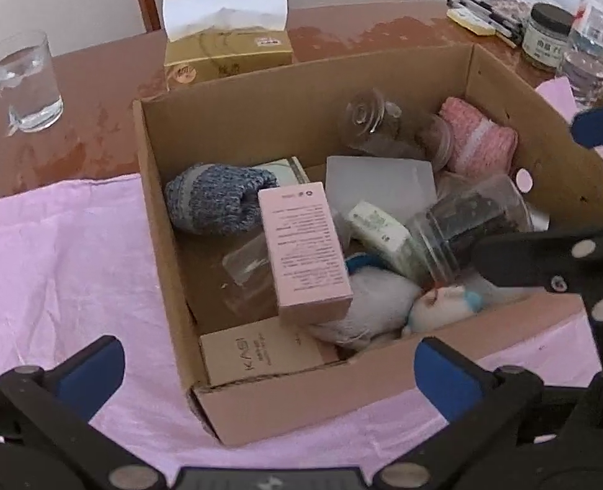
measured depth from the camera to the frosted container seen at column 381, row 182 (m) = 0.33
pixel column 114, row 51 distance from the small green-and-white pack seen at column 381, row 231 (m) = 0.47
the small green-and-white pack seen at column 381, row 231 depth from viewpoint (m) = 0.28
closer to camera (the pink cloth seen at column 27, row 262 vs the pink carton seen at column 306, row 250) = pink carton
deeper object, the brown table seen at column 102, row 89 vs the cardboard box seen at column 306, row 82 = brown table
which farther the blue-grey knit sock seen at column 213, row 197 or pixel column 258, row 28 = pixel column 258, row 28
